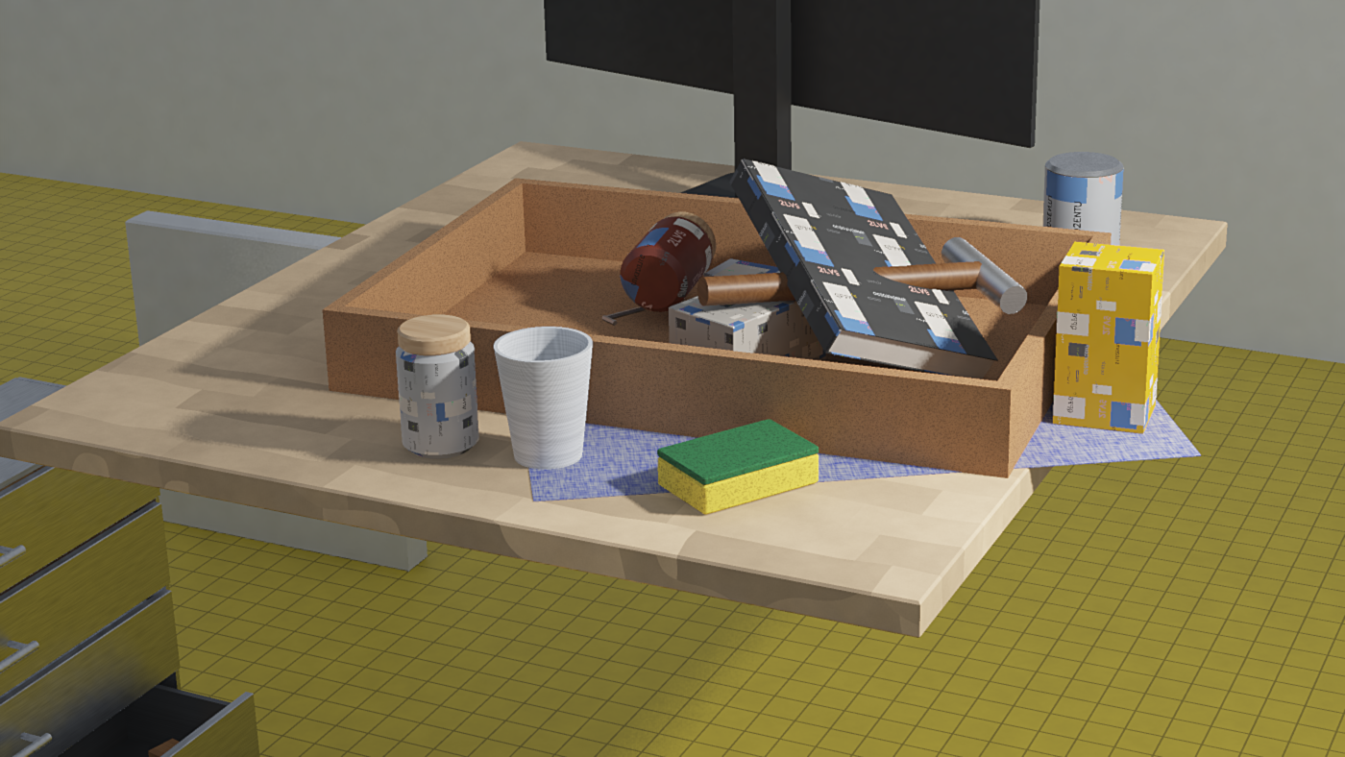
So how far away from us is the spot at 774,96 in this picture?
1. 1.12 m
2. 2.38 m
2.
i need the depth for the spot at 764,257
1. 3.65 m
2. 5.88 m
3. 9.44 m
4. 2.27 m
4.
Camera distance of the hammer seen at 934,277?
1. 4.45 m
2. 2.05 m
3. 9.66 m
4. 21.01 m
2.
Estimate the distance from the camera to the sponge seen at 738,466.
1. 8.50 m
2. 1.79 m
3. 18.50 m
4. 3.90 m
2.
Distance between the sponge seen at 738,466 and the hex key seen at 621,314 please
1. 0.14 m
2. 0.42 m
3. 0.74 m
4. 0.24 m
2.
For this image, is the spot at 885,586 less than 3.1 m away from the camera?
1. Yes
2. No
1.
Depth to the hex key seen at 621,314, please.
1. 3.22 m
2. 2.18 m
2.
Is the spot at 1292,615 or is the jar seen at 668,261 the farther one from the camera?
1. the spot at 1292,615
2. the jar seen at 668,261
1.
